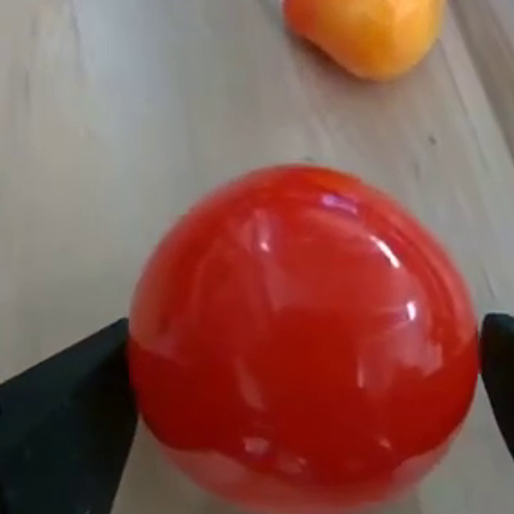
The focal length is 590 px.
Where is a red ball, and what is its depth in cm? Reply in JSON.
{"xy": [302, 340], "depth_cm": 7.6}
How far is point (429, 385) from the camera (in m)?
0.08
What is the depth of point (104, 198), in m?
0.13
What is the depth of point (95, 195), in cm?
12.7
